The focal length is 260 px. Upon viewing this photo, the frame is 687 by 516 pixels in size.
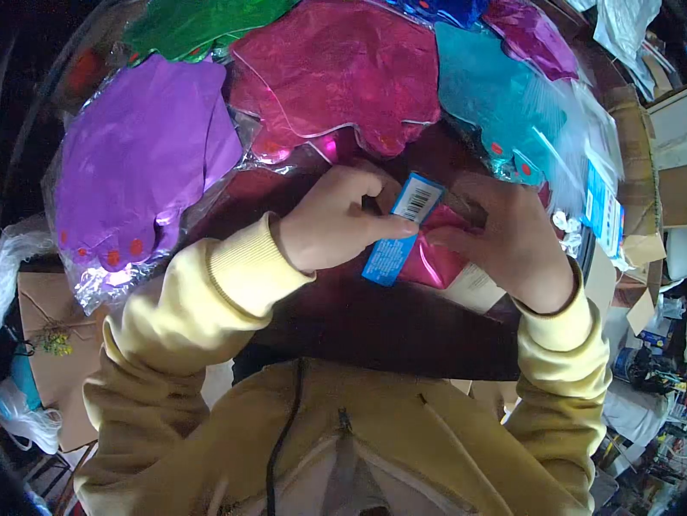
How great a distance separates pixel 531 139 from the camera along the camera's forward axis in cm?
25.1

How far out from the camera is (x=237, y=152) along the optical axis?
220mm

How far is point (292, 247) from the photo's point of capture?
161 mm

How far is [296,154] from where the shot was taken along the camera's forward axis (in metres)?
0.243

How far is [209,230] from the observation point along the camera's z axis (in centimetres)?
23.2

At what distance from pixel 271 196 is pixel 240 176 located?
0.121ft

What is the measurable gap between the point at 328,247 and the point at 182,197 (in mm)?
159

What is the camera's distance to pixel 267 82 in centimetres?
20.7

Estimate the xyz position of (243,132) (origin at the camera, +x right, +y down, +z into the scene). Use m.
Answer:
(-0.097, -0.119, 0.218)

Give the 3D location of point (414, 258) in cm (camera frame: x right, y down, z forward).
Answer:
(6.2, 0.0, 22.5)

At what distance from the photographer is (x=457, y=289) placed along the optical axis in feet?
0.792

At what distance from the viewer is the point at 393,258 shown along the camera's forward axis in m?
0.227

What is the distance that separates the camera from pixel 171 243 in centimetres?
21.8

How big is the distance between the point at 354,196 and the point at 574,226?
365mm

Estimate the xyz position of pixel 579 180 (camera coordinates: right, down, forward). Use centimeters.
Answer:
(36.2, -12.0, 27.0)
